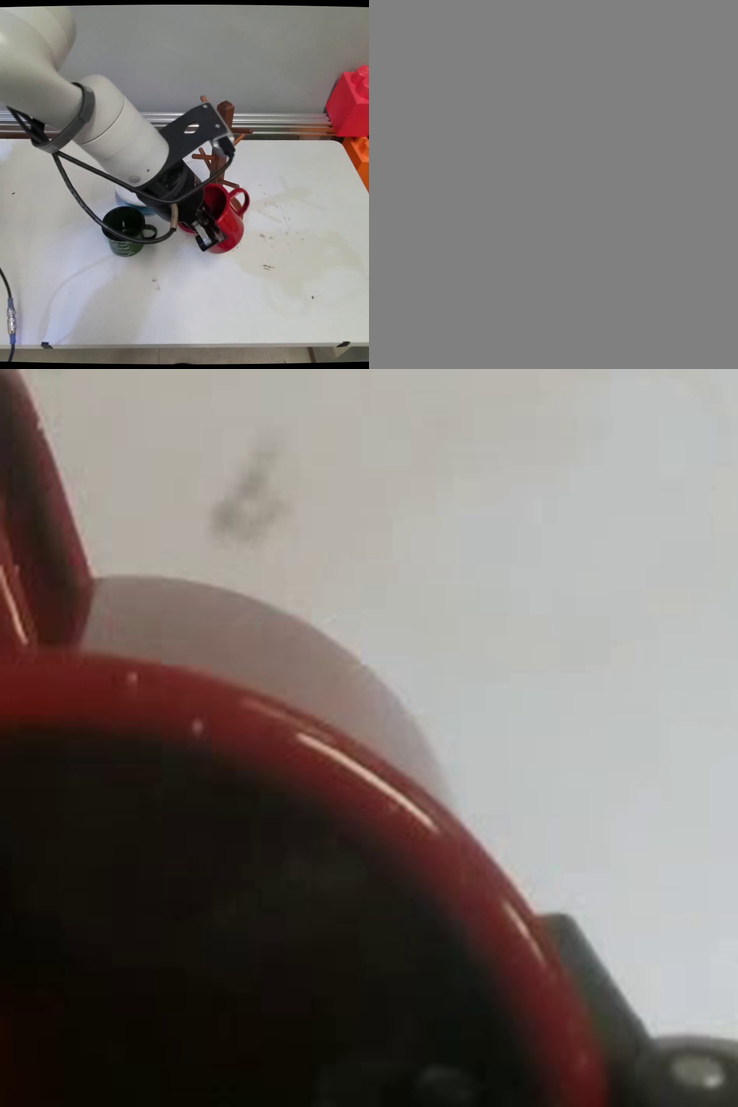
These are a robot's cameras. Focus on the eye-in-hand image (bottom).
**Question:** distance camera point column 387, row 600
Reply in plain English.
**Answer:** In camera coordinates, point column 387, row 600 has a depth of 41.3 cm.

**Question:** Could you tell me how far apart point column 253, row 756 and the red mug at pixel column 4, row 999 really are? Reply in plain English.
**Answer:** Point column 253, row 756 and the red mug at pixel column 4, row 999 are 7.6 cm apart.

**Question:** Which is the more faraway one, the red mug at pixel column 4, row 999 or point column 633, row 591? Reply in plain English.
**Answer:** Of the red mug at pixel column 4, row 999 and point column 633, row 591, the camera is farther from point column 633, row 591.

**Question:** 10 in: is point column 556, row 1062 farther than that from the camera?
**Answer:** nope

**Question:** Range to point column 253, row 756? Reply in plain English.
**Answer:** Point column 253, row 756 lies at roughly 14.7 cm from the camera.

